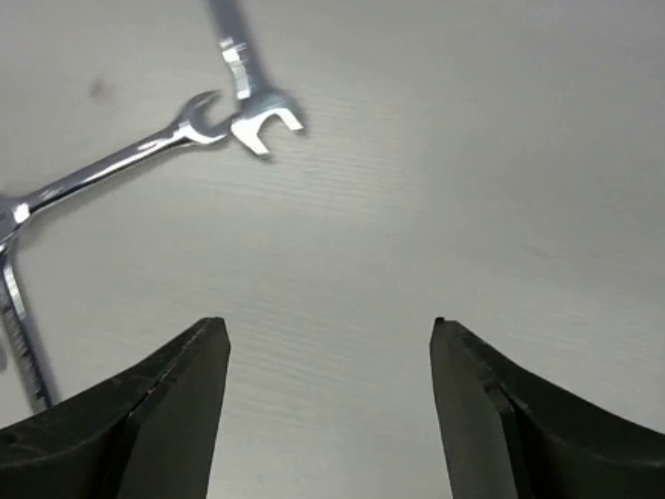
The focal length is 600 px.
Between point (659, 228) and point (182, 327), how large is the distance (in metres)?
0.236

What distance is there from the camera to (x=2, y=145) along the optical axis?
0.334m

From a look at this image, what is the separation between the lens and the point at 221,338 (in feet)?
0.481

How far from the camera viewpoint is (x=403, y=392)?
0.289 m

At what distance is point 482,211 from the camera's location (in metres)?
0.290

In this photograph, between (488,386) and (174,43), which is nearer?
(488,386)

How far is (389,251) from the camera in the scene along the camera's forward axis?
0.970 feet

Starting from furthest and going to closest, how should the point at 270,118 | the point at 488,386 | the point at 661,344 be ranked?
the point at 270,118 → the point at 661,344 → the point at 488,386

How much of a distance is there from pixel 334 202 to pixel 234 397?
110 millimetres

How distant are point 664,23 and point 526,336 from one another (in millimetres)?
162

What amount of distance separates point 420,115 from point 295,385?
0.147 meters

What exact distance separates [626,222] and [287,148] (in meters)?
0.167

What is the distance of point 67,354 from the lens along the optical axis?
31.8 cm

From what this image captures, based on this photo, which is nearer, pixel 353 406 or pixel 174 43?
pixel 353 406

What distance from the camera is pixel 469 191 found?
0.292 meters

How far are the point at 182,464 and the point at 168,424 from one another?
1.3 cm

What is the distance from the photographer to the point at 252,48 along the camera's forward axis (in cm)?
31.5

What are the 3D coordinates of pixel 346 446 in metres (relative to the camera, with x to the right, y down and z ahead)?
(0.007, 0.095, 0.291)

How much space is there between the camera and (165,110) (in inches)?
12.60

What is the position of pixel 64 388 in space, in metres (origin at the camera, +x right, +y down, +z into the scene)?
(-0.142, 0.074, 0.316)

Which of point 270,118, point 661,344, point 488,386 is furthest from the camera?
point 270,118

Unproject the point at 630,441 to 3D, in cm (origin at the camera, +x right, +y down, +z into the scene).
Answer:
(3.6, 2.3, 7.1)

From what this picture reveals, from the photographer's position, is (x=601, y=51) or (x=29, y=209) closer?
(x=601, y=51)
